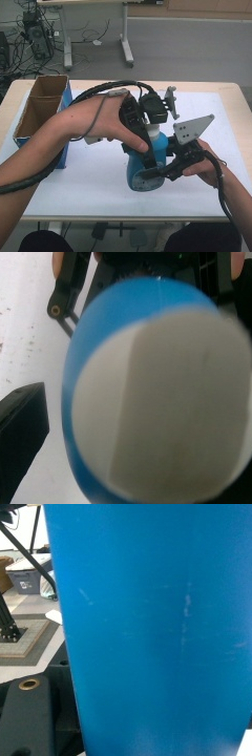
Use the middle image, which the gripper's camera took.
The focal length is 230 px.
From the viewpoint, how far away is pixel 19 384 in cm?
32.3

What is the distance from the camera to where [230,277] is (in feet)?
0.401

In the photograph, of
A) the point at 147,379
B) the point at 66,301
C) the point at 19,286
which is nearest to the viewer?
the point at 147,379

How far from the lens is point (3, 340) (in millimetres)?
319

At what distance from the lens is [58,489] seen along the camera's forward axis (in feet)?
1.099

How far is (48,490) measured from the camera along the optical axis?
33.4 centimetres

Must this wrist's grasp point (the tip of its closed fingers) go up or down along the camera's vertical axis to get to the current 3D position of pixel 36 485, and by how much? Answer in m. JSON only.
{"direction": "down", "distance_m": 0.152}

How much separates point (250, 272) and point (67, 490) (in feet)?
1.690

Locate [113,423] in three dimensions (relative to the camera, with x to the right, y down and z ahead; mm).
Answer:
(-3, 13, 64)

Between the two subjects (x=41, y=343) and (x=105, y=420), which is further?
(x=41, y=343)

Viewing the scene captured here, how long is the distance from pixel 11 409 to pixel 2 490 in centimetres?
2.5

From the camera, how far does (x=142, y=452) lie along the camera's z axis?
2.54 inches

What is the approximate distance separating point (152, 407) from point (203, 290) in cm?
10.0

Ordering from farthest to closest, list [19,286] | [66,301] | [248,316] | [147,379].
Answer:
[248,316] > [19,286] > [66,301] > [147,379]

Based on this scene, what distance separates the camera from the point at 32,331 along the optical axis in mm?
323

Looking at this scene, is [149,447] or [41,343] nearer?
[149,447]

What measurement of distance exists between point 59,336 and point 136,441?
0.957ft

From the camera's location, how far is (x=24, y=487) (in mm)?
329

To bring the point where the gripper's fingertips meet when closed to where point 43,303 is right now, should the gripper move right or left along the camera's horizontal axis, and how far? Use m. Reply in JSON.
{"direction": "left", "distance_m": 0.125}

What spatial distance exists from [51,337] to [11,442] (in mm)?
276

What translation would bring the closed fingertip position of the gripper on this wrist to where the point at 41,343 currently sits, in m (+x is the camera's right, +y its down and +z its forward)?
(-0.128, -0.057, 0.211)

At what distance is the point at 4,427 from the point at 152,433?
0.143ft

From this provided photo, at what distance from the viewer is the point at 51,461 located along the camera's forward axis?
1.090 ft

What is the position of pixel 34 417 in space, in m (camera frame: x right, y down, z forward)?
(-0.036, 0.015, 0.087)

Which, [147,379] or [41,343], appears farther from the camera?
[41,343]

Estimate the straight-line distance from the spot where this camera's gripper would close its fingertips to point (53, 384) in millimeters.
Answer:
242

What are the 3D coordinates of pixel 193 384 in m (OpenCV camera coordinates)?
(0.019, 0.002, 0.064)
